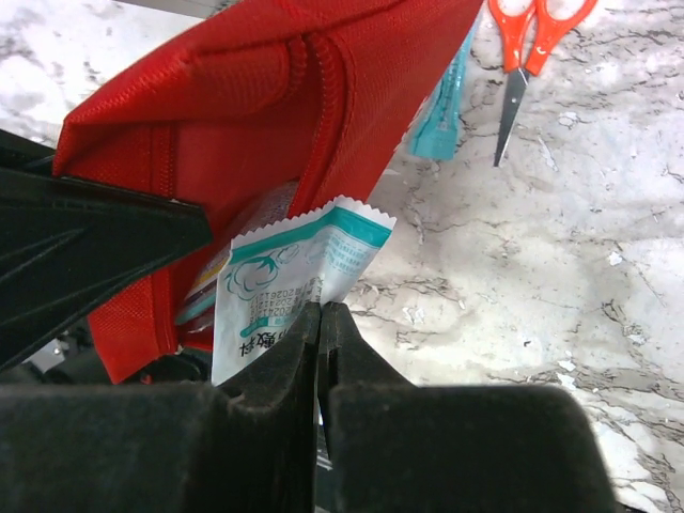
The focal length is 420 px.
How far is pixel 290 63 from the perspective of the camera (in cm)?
9.8

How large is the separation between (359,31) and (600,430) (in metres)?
0.255

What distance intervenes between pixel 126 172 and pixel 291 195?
0.159 feet

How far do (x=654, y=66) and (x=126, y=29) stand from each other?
310mm

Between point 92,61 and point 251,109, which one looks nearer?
point 251,109

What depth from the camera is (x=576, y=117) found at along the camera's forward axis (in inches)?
7.68

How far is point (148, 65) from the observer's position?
0.292ft

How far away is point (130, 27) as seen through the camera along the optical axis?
0.925 ft

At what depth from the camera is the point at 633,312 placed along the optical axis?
0.214m

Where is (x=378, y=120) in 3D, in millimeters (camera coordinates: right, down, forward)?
(10, -42, 127)

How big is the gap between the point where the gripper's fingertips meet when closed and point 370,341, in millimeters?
147

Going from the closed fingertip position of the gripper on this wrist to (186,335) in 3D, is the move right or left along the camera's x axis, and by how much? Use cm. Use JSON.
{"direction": "left", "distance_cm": 6.0}

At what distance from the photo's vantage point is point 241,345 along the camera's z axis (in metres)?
0.145

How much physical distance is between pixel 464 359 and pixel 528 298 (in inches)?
2.27

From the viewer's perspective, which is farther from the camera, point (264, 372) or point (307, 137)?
point (307, 137)

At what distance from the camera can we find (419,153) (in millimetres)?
222

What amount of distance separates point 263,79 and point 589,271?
19.4cm

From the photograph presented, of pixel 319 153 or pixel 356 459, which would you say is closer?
pixel 356 459

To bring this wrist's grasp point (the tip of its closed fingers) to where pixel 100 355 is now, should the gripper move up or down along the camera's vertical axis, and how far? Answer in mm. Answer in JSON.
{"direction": "down", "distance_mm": 19}

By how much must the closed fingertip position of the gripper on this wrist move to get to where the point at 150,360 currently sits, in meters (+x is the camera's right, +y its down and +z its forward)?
(-0.072, 0.023, 0.021)

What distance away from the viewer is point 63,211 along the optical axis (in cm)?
10.5

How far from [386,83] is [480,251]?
0.466 feet

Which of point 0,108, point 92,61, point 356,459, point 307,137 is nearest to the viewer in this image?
point 356,459

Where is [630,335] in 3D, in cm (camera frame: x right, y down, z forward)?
(15.0, 4.0, 21.8)

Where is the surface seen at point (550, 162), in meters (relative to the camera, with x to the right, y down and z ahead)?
(0.102, -0.047, 0.206)

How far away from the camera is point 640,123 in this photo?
18.6cm

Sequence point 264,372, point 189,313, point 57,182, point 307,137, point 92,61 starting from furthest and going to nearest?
1. point 92,61
2. point 189,313
3. point 307,137
4. point 57,182
5. point 264,372
